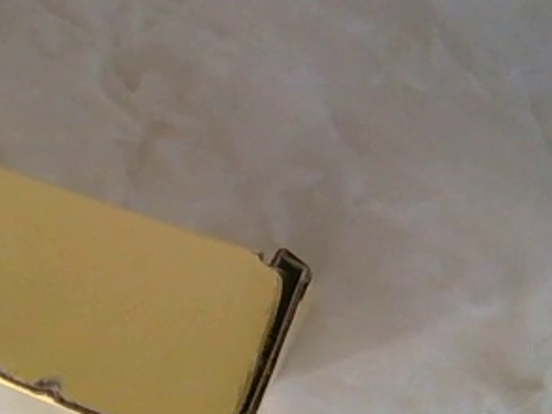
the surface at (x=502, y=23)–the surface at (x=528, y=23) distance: 0.8 centimeters
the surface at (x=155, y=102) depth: 23.8 centimeters
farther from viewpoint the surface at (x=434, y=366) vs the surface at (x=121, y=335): the surface at (x=434, y=366)
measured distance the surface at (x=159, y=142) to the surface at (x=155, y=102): 1.3 centimeters
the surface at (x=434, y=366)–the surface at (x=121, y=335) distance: 15.8 centimeters
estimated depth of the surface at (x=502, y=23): 23.4 centimeters
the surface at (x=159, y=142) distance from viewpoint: 23.7 centimeters
